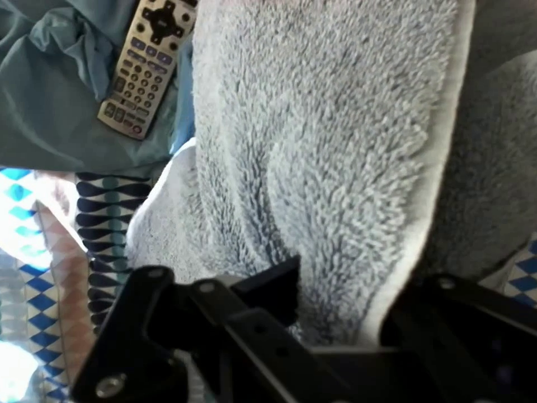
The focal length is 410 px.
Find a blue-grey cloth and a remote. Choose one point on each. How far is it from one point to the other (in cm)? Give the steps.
Blue-grey cloth: pixel (34, 117), depth ≈ 40.5 cm
Remote: pixel (146, 73), depth ≈ 40.1 cm
Difference across the image ≈ 11.9 cm
Depth difference = 40.5 - 40.1 = 0.4 cm
Distance = √(difference across the image² + depth difference²) = √(11.9² + 0.4²) = 11.9 cm
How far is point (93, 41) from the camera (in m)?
0.38
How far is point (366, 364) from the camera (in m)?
0.09
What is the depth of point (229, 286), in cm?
12.2
